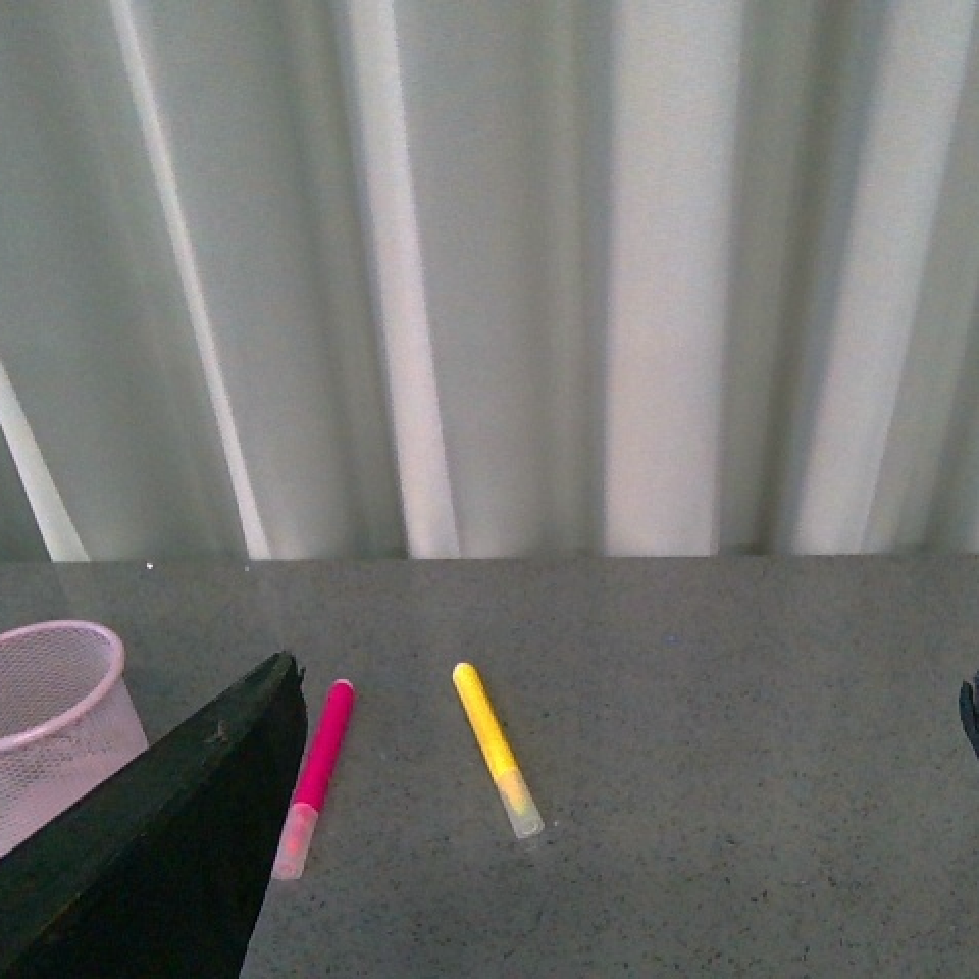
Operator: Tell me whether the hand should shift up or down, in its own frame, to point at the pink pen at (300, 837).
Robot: Down.
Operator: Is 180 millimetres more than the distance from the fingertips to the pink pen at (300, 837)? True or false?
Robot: False.
